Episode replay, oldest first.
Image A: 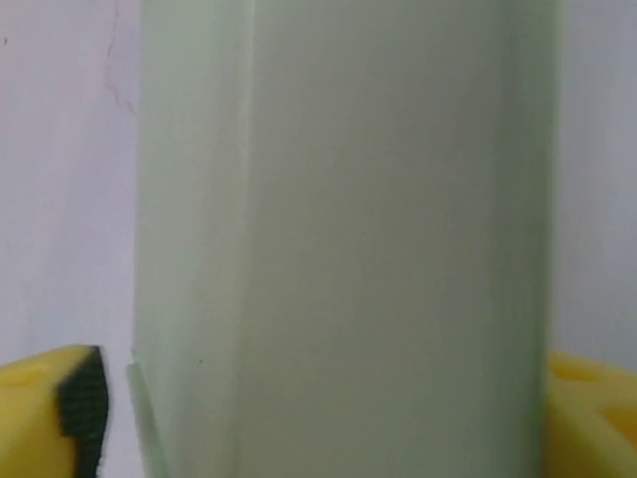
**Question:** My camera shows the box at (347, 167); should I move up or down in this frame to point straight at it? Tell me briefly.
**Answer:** Looks like up.

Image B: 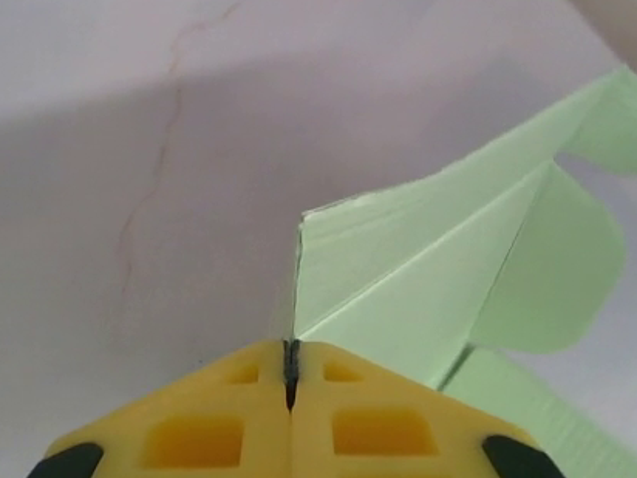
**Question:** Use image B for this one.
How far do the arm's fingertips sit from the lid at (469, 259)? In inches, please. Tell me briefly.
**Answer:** 4.5 in away.

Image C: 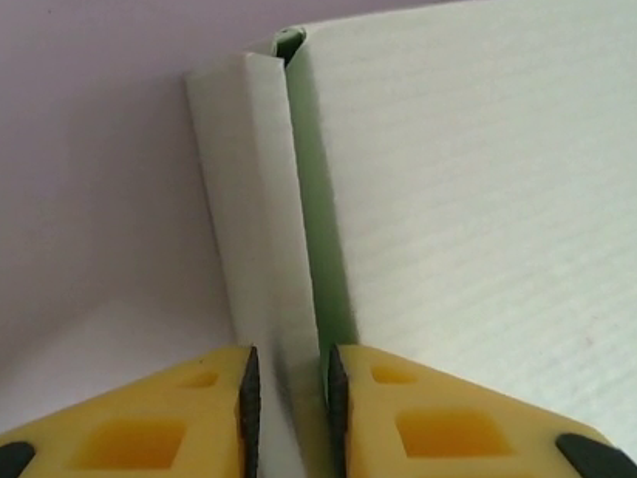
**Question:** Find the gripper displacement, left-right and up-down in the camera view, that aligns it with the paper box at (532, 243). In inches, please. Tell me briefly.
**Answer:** 1.7 in to the right and 0.4 in up, roughly.

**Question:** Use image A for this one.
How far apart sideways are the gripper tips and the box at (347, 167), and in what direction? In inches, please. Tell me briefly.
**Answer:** Probably 0.2 in to the right.

